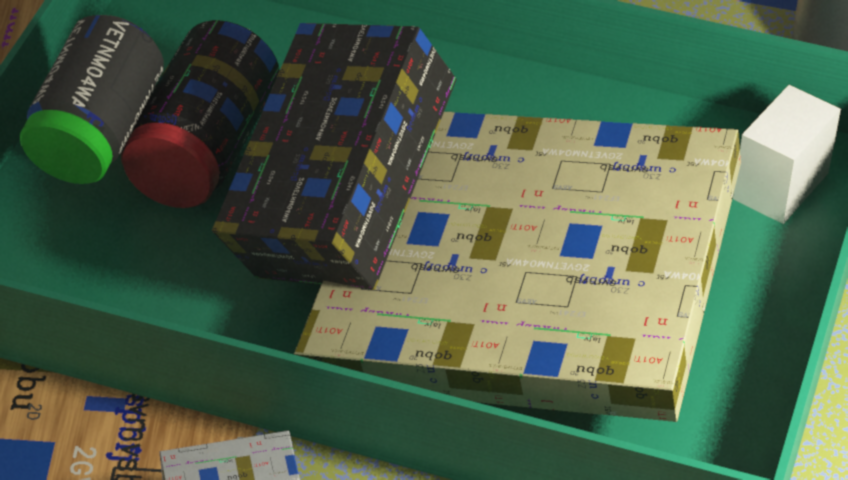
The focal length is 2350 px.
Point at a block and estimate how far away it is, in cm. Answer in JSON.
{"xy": [786, 153], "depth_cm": 161.0}
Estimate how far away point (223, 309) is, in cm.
158.9
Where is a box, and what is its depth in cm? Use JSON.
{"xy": [544, 267], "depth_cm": 152.0}
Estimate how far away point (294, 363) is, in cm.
146.3
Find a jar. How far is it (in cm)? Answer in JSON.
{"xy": [200, 114], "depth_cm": 161.8}
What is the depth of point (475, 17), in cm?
175.4
